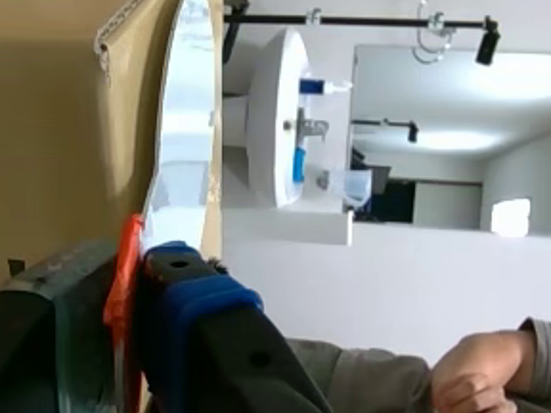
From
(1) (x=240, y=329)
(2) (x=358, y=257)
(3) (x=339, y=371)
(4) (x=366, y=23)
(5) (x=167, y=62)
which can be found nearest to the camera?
(1) (x=240, y=329)

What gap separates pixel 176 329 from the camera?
0.085m

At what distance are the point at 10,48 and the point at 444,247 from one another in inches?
96.39

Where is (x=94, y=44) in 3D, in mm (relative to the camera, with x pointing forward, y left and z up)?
(106, 26, 23)

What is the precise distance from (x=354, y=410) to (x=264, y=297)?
1490mm

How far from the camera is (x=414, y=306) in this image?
2.479 meters

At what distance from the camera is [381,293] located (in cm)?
248.8

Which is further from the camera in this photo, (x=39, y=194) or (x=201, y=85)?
(x=201, y=85)

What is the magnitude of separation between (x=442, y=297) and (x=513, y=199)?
426mm

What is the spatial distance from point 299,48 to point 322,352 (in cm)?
140.6

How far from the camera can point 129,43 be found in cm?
11.7

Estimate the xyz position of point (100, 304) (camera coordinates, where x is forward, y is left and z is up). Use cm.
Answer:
(10.1, 2.4, -1.3)

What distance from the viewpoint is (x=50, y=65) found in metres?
0.105

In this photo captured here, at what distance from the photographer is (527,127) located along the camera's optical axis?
2.572m

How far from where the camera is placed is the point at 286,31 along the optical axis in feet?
7.257

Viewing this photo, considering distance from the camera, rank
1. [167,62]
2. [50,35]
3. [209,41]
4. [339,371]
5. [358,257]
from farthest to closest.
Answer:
1. [358,257]
2. [339,371]
3. [209,41]
4. [167,62]
5. [50,35]

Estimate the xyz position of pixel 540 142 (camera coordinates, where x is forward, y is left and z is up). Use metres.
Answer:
(2.579, -0.871, 0.209)

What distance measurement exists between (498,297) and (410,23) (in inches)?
41.41

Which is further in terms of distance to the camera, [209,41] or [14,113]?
[209,41]

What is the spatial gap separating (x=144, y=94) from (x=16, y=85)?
0.025 m

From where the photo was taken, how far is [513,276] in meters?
2.454

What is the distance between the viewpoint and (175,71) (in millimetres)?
138

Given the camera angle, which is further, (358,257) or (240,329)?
(358,257)
